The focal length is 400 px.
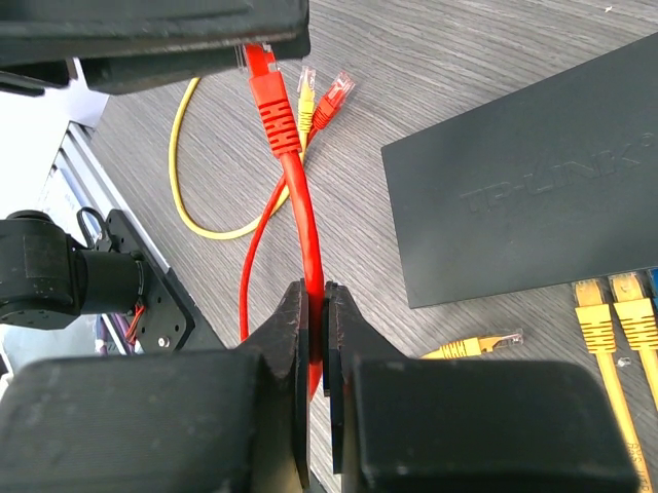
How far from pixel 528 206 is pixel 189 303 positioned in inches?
11.86

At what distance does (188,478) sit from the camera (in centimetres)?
3.3

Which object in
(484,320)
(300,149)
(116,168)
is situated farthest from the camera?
(116,168)

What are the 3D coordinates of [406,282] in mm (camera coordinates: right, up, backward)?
(43, -21, -227)

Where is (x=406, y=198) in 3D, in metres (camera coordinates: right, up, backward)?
(0.044, 0.027, -0.231)

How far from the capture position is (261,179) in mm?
337

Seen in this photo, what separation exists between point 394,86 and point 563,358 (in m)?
0.194

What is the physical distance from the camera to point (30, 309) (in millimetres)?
304

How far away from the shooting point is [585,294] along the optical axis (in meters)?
0.183

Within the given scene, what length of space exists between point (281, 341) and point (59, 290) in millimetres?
308

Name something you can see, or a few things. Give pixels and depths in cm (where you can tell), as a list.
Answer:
- yellow plug (482,344): 21.2 cm
- red cable (298,205)

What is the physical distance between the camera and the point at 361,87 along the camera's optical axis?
28.7 cm

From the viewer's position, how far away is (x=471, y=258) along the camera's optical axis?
0.679ft

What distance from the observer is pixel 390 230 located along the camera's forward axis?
0.264 meters

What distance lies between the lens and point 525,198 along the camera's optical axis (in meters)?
0.194

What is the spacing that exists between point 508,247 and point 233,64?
14.9 centimetres

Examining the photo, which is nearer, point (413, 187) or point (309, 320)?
point (309, 320)

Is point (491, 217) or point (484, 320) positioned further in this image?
point (484, 320)
